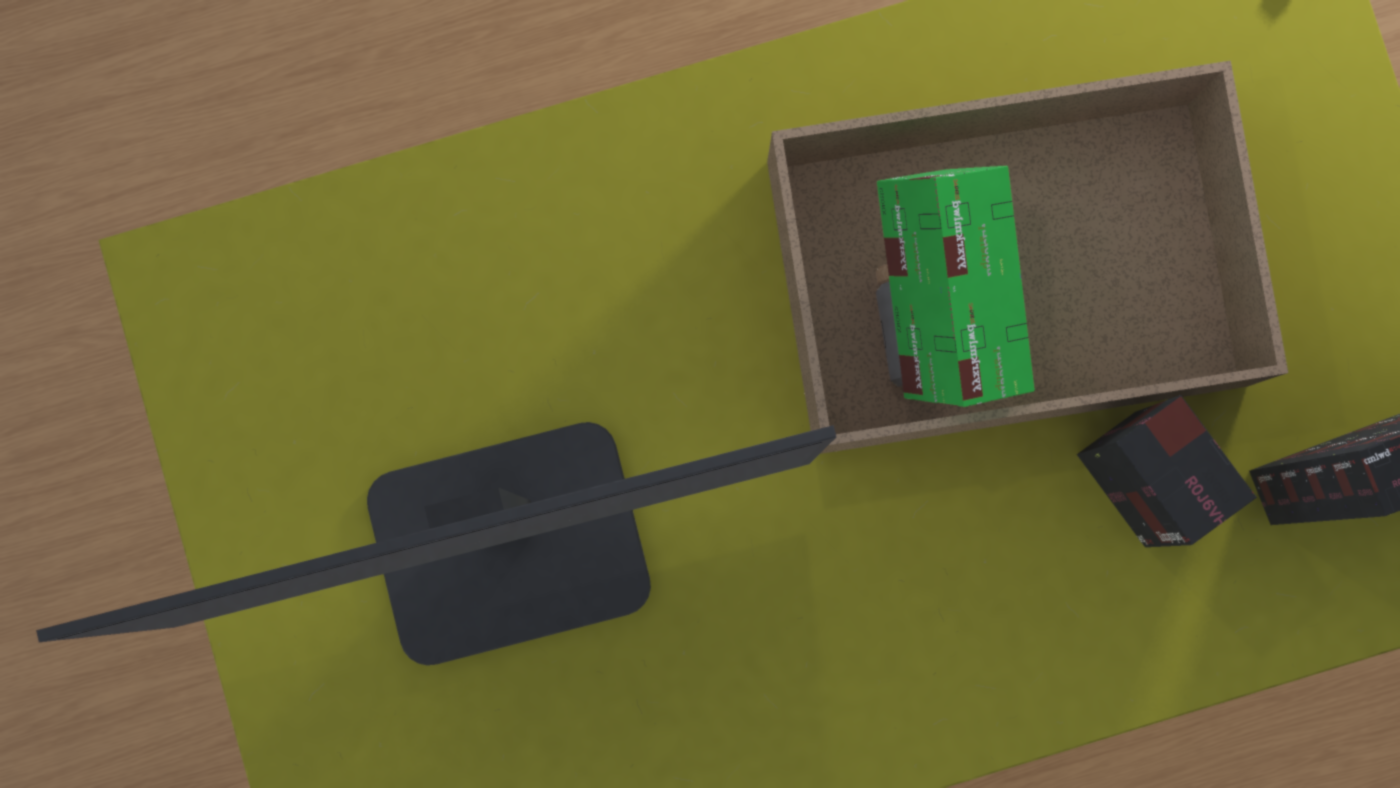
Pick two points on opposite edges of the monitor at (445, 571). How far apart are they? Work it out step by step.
True span ~ 17.0 cm
Opposite edges: (418, 464), (467, 656)
Span in the image = sqrt((467 - 418)**2 + (656 - 464)**2) = 198 px
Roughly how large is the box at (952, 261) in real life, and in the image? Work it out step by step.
True span ~ 18.4 cm
Opposite edges: (941, 170), (971, 404)
Span in the image = sqrt((971 - 941)**2 + (404 - 170)**2) = 236 px
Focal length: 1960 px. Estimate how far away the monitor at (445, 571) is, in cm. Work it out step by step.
Distance = focal length * true span / span in the image = 1960 * 17.0 / 198 = 168.3 cm
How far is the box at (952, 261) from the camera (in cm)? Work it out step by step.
Distance = focal length * true span / span in the image = 1960 * 18.4 / 236 = 152.8 cm
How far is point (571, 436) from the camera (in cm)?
169.0
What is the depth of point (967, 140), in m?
1.719
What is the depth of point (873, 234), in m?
1.712
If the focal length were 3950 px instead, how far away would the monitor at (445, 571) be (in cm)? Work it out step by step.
Distance = focal length * true span / span in the image = 3950 * 17.0 / 198 = 339.1 cm
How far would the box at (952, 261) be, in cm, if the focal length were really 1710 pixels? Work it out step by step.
Distance = focal length * true span / span in the image = 1710 * 18.4 / 236 = 133.3 cm
